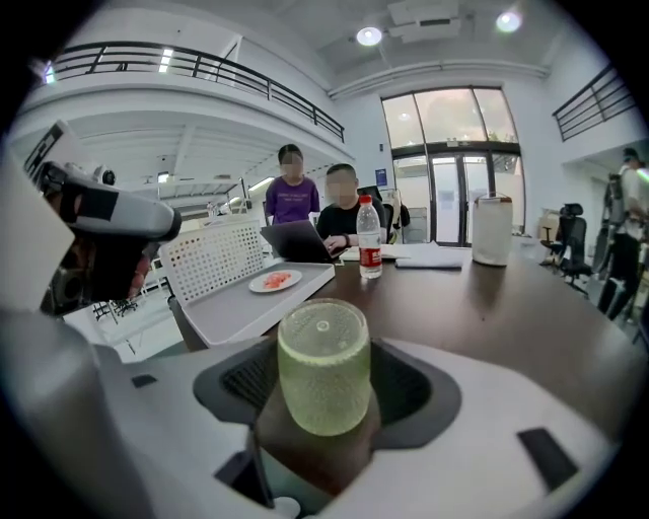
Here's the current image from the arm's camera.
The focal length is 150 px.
the cup at x=322, y=364 depth (from camera): 7.2 cm.
camera distance difference the laptop at x=299, y=241 vs the red-labelled bottle at x=371, y=248: 19.8 cm.
depth at the spot at x=373, y=324: 24.0 cm.
